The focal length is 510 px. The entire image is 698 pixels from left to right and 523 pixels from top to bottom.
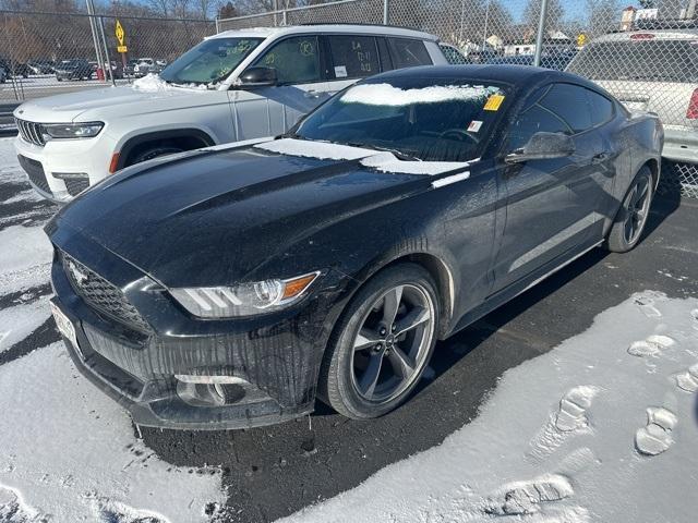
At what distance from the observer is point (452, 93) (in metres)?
3.20

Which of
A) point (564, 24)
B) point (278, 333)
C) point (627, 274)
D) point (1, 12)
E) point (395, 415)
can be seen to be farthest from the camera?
point (1, 12)

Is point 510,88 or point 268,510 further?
point 510,88

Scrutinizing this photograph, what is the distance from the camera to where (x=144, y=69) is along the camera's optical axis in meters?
19.4

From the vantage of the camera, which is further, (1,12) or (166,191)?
(1,12)

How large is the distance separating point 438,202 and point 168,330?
135 centimetres

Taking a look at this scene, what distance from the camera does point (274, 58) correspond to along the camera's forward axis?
18.3 ft

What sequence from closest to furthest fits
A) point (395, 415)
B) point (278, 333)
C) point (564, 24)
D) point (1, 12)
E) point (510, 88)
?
1. point (278, 333)
2. point (395, 415)
3. point (510, 88)
4. point (564, 24)
5. point (1, 12)

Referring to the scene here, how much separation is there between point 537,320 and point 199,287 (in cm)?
239

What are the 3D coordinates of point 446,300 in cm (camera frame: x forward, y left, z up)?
(262, -50, -20)

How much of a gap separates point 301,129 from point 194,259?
78.6 inches

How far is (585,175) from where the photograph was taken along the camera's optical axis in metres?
3.43

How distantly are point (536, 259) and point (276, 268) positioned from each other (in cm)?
191

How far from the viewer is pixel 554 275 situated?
13.6 feet

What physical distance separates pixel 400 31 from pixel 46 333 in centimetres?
556

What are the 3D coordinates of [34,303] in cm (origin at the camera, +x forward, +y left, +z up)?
(358, 221, -29)

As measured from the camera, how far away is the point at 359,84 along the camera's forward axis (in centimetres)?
384

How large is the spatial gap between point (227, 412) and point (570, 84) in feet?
10.4

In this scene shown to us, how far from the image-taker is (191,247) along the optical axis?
6.66 feet

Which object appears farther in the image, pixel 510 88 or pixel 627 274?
pixel 627 274

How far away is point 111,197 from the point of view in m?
2.57

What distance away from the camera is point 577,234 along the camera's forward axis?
3578 millimetres

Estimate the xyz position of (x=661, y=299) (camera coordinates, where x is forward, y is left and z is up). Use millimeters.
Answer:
(3760, -2301, -277)
